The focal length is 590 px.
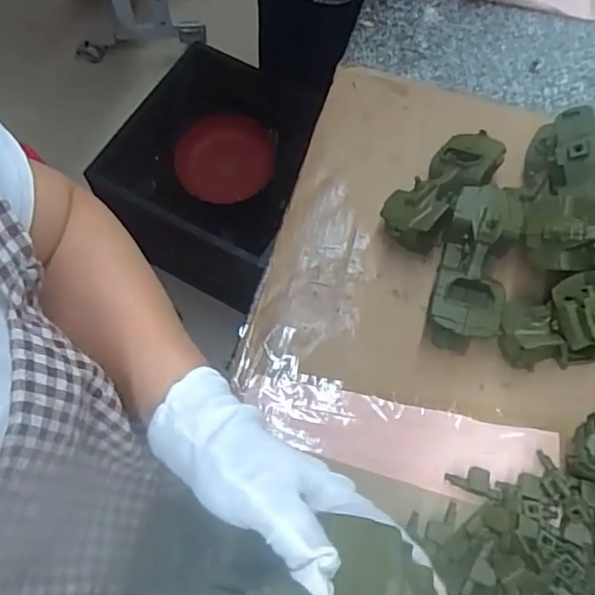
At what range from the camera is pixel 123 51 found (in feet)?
5.104

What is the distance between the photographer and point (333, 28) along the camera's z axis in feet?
3.591

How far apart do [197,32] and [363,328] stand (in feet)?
3.583

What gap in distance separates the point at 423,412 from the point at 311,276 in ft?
0.672

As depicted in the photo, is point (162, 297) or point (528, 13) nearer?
point (162, 297)

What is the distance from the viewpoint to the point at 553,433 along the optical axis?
2.163 ft

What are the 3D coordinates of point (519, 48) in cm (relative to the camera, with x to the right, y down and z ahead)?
(33.5, -37.5, 87.2)

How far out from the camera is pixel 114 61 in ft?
5.179

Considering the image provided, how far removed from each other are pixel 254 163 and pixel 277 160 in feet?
0.225

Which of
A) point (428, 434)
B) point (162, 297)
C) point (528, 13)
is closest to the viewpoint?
point (162, 297)

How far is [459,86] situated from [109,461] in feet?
2.393

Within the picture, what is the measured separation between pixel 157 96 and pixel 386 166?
729 mm

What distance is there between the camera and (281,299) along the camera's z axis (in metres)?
0.702

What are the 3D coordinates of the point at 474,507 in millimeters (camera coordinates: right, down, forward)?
(187, 221, 621)

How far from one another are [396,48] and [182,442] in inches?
28.72

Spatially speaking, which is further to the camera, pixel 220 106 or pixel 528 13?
pixel 220 106

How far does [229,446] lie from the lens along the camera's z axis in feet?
0.996

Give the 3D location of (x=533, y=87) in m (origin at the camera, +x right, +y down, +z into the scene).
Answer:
(0.347, -0.308, 0.850)

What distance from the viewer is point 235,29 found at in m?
1.585

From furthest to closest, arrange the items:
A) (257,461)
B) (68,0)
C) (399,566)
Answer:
(68,0)
(257,461)
(399,566)

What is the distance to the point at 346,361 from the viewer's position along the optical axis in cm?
67.5

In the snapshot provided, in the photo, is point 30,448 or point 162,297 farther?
point 162,297

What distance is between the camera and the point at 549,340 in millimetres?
626
